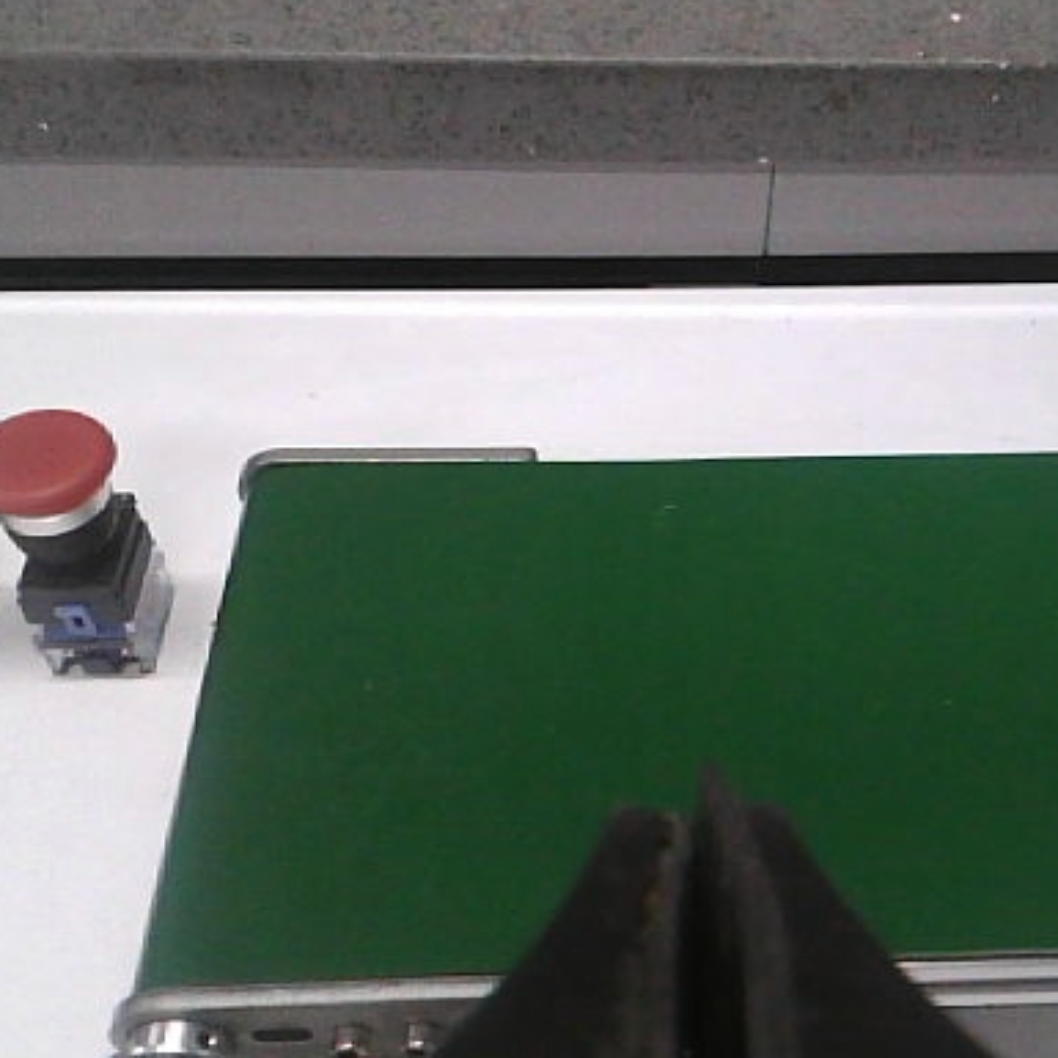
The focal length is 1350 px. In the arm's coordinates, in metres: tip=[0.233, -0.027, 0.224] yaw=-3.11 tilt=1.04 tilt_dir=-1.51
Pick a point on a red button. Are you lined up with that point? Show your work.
Red button: pixel (37, 465)
Spot straight below the gripper: below the image
Error right in the image ≈ -0.171 m
Error up in the image ≈ 0.198 m
Image right, in the arm's axes = (cos(yaw), sin(yaw)) = (cos(-3.11), sin(-3.11)) = (-1.000, -0.032)
Image up, in the arm's axes = (-sin(yaw), cos(yaw)) = (0.032, -1.000)
Move = error right × image right + error up × image up = -0.171 × (-1.000, -0.032) + 0.198 × (0.032, -1.000) = (0.177, -0.193) m
Goal = tip + move = (0.233, -0.027) + (0.177, -0.193) = (0.410, -0.220) m
Length of the move = √(0.177² + (-0.193)²) = 0.262 m
Lined up (within 0.02 m)? 0.262 ≥ 0.02, so no
